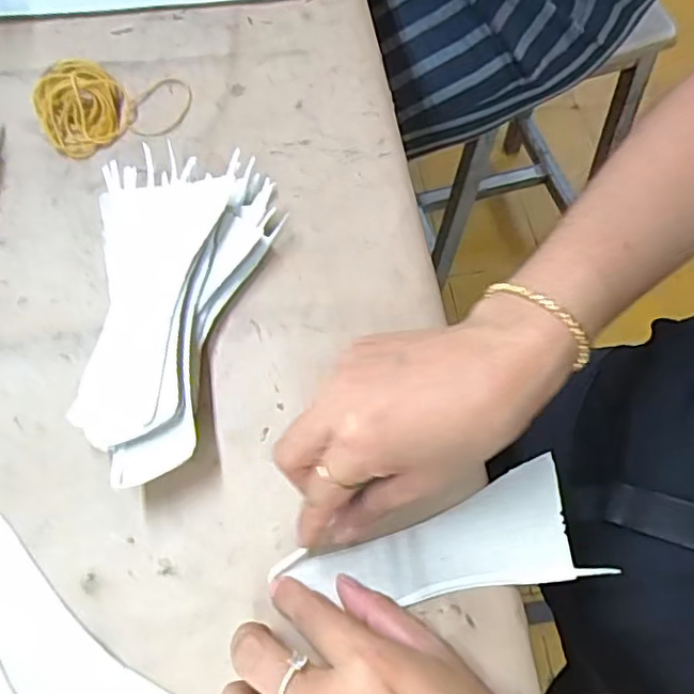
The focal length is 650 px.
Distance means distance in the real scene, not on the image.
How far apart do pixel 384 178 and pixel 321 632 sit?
0.930 feet

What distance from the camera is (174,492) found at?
0.339 m

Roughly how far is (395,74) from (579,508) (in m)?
0.501

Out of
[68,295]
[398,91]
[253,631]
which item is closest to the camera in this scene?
[253,631]

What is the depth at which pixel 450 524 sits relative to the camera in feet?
1.088

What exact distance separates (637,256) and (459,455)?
126 millimetres

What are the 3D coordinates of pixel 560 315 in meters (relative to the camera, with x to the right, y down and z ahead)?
(0.092, -0.014, 0.281)

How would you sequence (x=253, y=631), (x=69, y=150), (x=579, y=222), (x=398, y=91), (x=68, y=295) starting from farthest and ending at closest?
(x=398, y=91), (x=69, y=150), (x=68, y=295), (x=579, y=222), (x=253, y=631)

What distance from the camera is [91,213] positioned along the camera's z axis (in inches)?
16.10

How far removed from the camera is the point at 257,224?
391mm

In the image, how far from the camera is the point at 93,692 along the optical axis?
0.975 ft

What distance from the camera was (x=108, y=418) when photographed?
32.9cm

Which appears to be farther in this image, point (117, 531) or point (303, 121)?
point (303, 121)

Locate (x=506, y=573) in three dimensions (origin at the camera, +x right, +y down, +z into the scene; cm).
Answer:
(7.9, 11.3, 32.3)

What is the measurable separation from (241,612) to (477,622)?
0.114 m

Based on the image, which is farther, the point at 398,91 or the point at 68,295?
the point at 398,91

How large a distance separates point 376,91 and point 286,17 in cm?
9.9

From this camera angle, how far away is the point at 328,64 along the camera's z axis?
46.5cm

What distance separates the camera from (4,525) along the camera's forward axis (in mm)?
325

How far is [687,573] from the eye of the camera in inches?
12.82

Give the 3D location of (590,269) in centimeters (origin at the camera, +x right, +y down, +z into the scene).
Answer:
(10.9, -3.5, 29.1)

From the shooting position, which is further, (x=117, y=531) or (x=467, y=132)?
(x=467, y=132)

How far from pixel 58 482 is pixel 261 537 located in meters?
0.112
